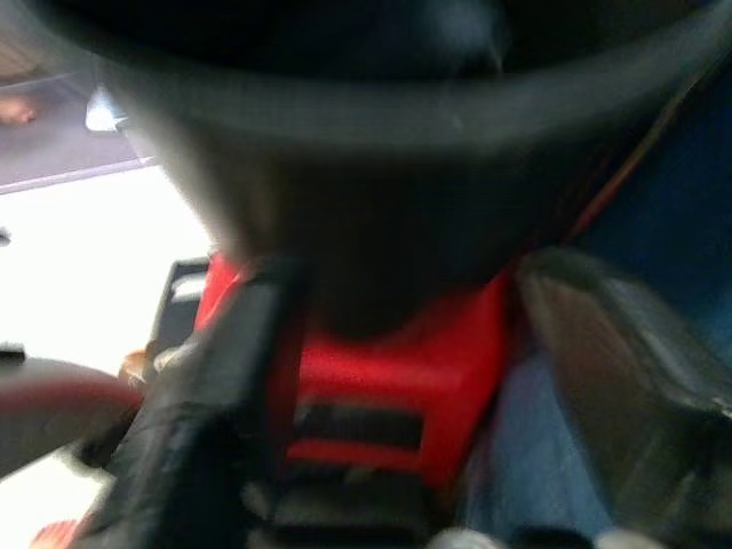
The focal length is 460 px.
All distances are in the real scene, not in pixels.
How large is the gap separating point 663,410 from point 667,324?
0.52 inches

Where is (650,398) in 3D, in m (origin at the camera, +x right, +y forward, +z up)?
(0.037, 0.060, -0.017)

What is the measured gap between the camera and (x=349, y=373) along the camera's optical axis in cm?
37.9

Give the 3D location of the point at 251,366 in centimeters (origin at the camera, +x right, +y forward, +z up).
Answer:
(-1.5, 6.1, -1.3)

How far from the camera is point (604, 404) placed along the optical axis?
0.231 ft

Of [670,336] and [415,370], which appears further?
[415,370]

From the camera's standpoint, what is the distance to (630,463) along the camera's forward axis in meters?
0.07

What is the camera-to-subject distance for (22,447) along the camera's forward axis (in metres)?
0.34

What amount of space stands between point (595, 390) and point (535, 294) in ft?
0.09

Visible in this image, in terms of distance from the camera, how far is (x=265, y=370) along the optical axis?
6.2 centimetres

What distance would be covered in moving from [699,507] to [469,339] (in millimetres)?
326

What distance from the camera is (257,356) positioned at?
63mm

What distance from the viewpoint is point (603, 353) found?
0.07 m

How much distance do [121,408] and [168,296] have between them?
0.62 meters

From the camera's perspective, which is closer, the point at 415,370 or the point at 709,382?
the point at 709,382

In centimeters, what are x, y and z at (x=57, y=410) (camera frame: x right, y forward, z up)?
(-23.3, 34.8, -10.8)

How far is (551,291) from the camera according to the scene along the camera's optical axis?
8.9cm

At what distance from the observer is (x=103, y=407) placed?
391mm

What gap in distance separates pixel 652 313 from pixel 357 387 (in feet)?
1.11
